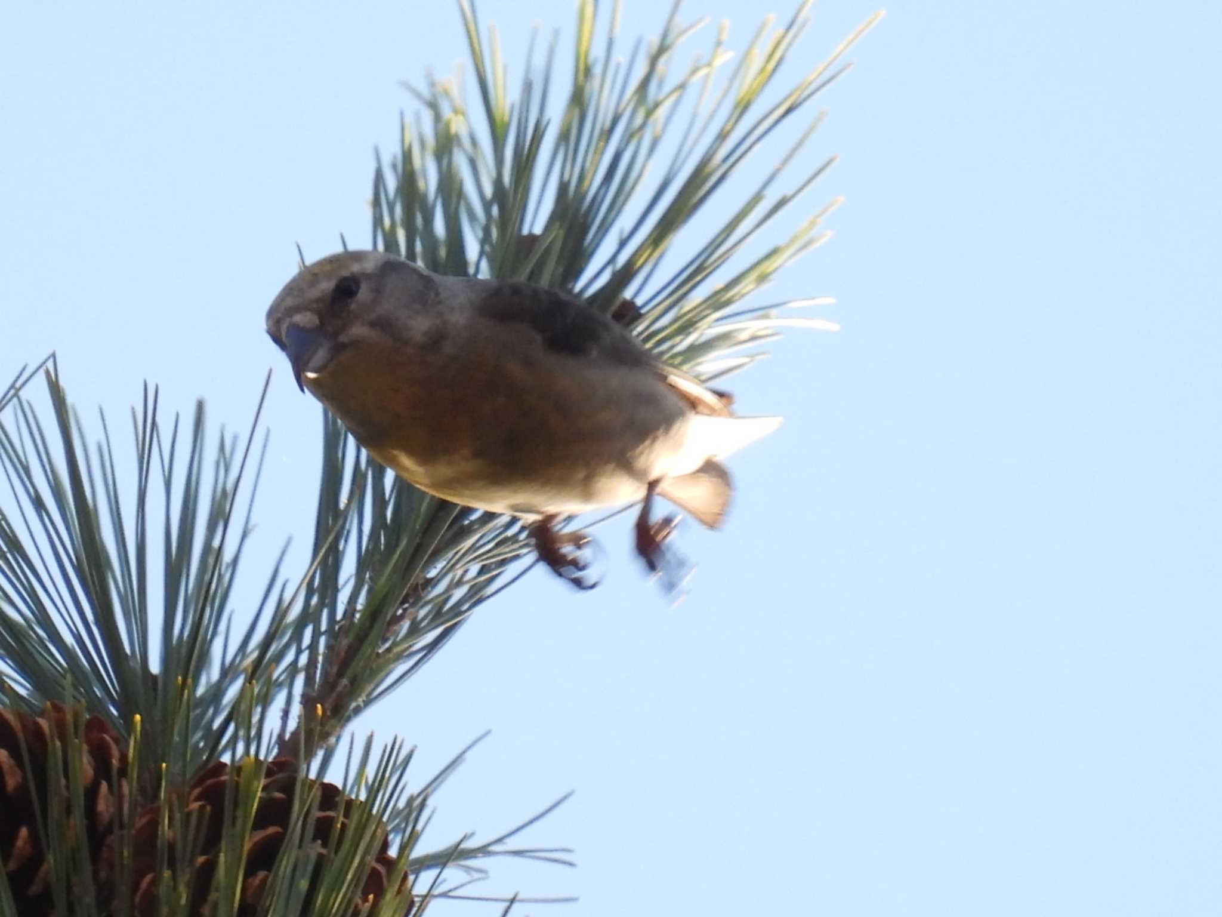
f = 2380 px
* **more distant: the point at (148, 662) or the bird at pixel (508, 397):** bird at pixel (508, 397)
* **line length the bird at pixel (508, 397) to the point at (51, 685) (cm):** 15.5
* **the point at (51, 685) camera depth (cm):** 49.0
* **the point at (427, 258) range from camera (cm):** 60.7
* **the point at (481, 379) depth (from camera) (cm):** 60.3
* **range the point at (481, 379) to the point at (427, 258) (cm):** 3.4
